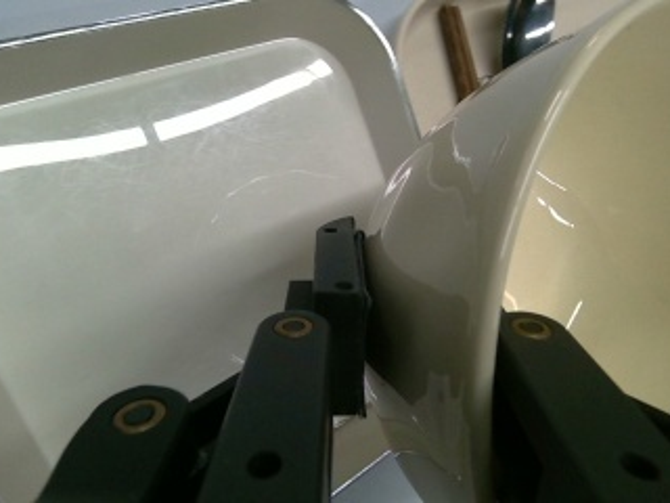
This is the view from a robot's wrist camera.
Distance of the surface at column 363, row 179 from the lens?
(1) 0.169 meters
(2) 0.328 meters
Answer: 1
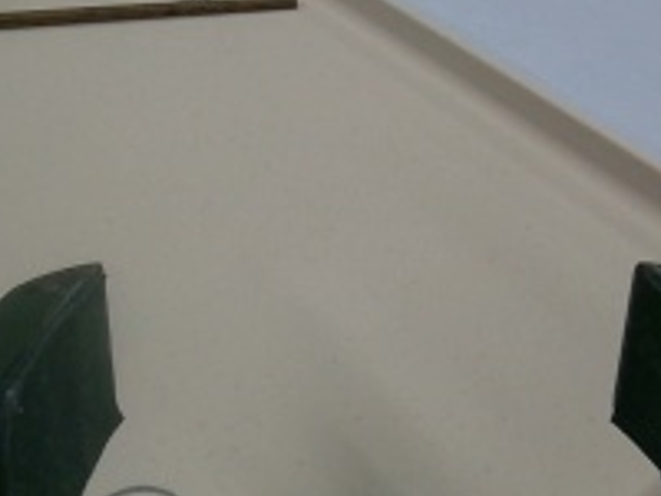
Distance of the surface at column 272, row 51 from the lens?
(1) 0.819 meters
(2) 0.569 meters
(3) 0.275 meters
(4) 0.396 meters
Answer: 3
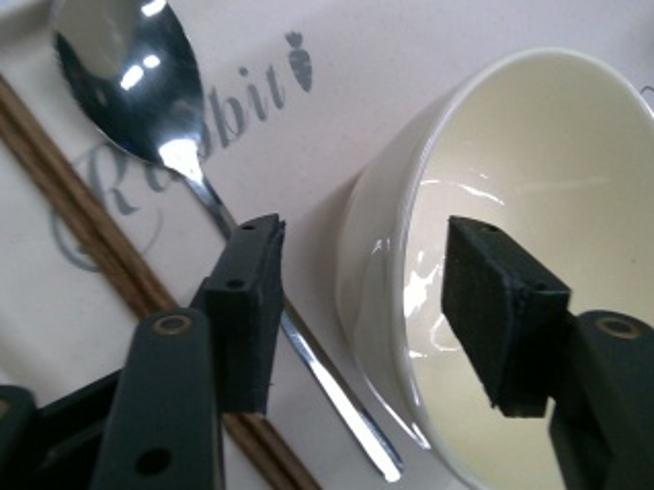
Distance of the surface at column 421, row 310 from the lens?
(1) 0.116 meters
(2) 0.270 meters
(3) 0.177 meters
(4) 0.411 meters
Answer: 3
